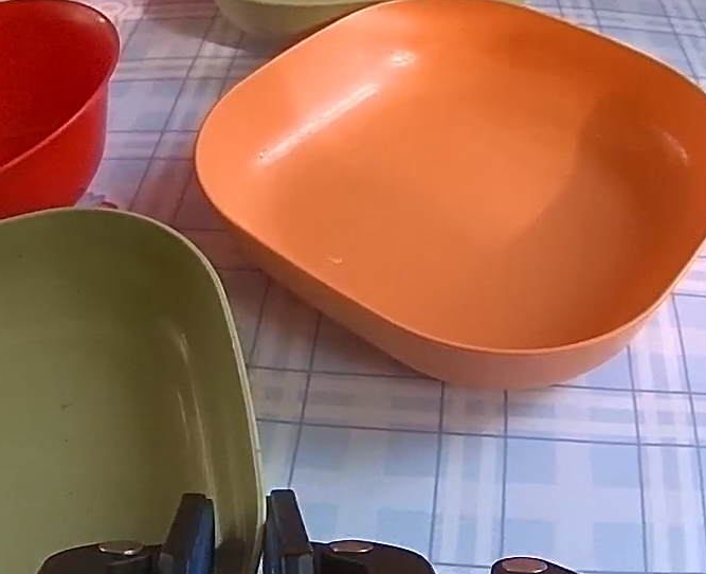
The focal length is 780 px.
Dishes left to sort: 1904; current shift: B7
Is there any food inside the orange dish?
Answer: No, the orange dish is empty.
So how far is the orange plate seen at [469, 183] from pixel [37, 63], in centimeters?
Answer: 16.2 cm
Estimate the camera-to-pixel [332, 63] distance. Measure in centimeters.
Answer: 27.2 cm
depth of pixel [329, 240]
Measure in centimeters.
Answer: 24.3 cm
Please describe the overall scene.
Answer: Several colorful, empty dishes rest on a light blue and white checked surface. An orange dish dominates the view, with a red bowl to the left, a green dish in the lower left and another greenish one partly visible at the top. Dark gripper fingers appear along the bottom edge.
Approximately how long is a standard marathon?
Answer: A standard marathon is approximately 42.2 kilometers long.
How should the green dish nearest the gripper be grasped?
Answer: It should be gripped gently but securely by its thin rim and kept level as it is lifted.
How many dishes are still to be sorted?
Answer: 1904 dishes
